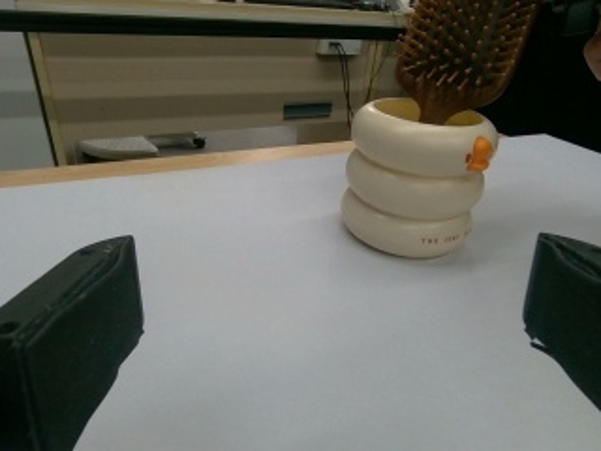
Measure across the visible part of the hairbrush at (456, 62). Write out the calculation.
True span ≈ 7.9 cm
Edges: (399, 62), (517, 62)
Span in pixels = 517 − 399 = 118 px
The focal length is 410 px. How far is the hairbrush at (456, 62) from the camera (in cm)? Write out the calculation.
Depth = focal length × true span ÷ span in pixels = 410 × 7.9 ÷ 118 = 27.4 cm
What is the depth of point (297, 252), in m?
0.302
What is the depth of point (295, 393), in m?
0.195
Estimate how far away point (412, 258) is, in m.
0.304
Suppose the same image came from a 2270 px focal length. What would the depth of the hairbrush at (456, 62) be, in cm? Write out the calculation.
Depth = focal length × true span ÷ span in pixels = 2270 × 7.9 ÷ 118 = 152.0 cm
